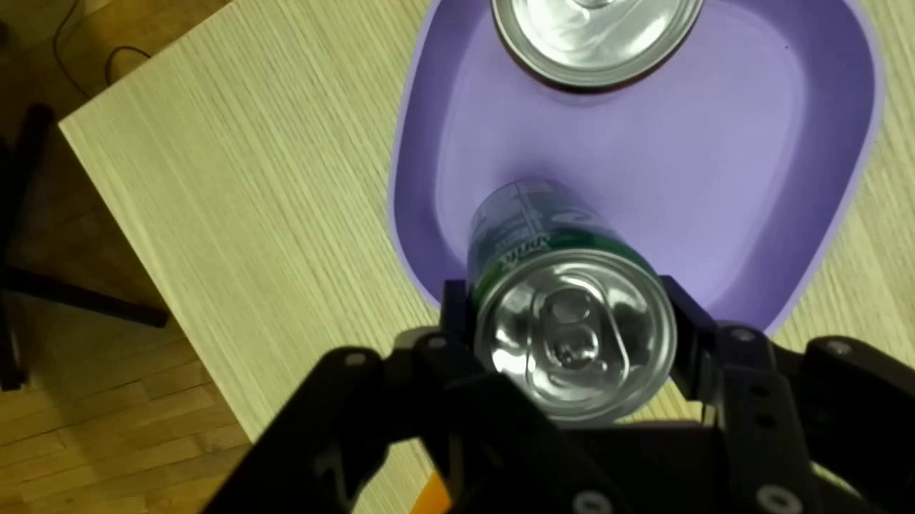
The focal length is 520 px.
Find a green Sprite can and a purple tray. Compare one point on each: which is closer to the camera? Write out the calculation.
Green Sprite can: at (576, 329), depth ≈ 13.6 cm
Purple tray: at (713, 154), depth ≈ 23.9 cm
Compare the depths: 13.6 < 23.9
Closer to the camera: green Sprite can
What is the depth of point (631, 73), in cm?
14.6
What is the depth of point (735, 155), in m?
0.238
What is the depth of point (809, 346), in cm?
11.9
